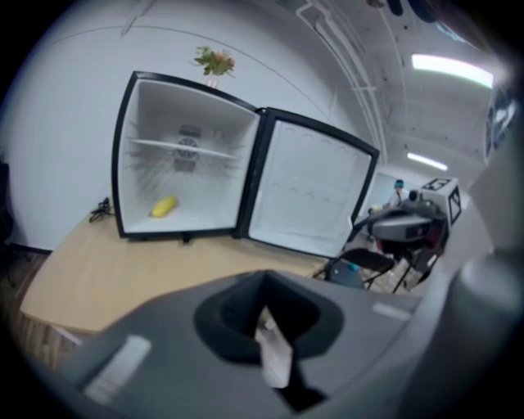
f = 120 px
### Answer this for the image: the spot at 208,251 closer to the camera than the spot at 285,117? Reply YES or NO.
NO.

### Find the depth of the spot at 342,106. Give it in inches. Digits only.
63.1

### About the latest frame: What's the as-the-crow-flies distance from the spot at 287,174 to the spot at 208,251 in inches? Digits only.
14.0

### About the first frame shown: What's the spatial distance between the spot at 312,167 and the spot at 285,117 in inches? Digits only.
6.8

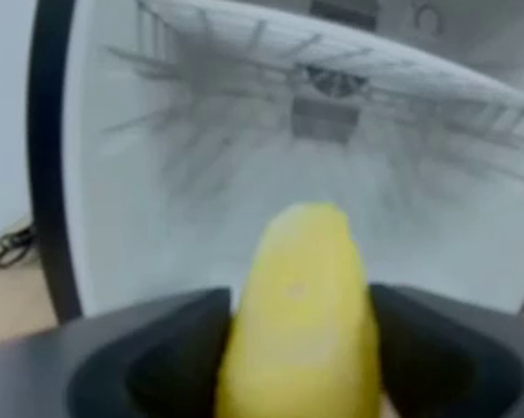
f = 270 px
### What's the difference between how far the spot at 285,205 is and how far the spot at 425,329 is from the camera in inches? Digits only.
11.5

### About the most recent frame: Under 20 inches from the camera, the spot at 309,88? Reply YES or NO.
YES.

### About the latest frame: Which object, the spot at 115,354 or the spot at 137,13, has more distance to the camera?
spot at 137,13

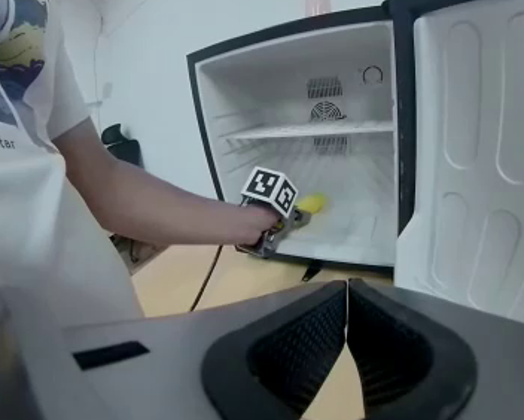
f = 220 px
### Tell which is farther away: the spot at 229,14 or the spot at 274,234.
spot at 229,14

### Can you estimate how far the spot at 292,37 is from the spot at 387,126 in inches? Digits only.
8.1

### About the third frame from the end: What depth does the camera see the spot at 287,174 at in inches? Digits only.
14.9

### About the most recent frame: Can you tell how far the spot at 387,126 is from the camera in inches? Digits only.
12.1

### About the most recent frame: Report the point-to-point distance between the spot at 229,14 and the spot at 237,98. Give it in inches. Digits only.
39.6

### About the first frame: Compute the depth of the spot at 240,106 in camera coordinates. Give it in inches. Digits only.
12.0

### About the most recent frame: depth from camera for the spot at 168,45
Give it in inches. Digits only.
56.3

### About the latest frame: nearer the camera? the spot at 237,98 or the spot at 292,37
spot at 292,37

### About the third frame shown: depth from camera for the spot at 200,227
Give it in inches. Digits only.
14.3

